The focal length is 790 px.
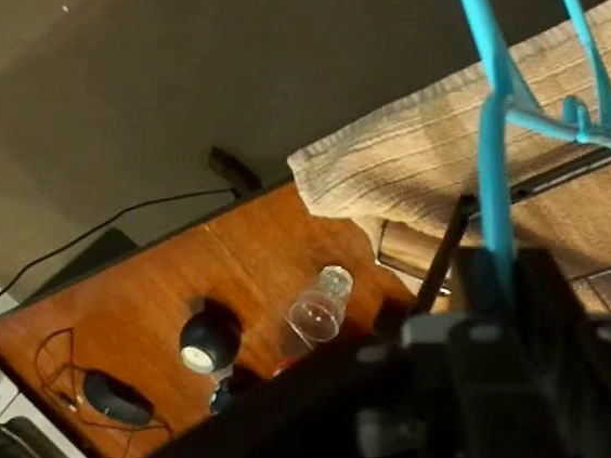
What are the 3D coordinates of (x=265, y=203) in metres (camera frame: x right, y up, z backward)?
(-0.037, 0.025, -0.764)

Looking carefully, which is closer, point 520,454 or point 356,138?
point 520,454

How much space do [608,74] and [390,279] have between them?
29.6 centimetres

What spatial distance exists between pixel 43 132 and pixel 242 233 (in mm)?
1287

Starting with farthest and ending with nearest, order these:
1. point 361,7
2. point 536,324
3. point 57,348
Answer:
point 361,7, point 57,348, point 536,324

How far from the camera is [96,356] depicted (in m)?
1.057

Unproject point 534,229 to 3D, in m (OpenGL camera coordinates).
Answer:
(0.190, 0.000, -0.647)

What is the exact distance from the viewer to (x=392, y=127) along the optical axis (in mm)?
650

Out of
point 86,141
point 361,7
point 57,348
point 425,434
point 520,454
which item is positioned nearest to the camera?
point 520,454

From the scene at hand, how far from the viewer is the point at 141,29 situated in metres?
1.640

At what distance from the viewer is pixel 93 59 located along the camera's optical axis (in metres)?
1.735

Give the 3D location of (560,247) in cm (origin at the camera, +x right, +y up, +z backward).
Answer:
(21.3, -1.5, -65.1)

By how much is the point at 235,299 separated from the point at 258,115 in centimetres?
84.0

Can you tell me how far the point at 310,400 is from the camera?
0.109 m

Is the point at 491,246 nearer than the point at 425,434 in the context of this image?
No

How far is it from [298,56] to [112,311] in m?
0.735

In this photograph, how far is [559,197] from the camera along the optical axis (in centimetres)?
61.2

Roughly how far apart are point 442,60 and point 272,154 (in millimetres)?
446

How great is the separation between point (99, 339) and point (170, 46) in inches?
31.32

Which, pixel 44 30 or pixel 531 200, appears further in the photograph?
pixel 44 30

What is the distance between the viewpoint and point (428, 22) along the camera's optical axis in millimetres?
1382

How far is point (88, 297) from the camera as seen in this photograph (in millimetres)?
981

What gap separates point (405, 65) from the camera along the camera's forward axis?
1.448m
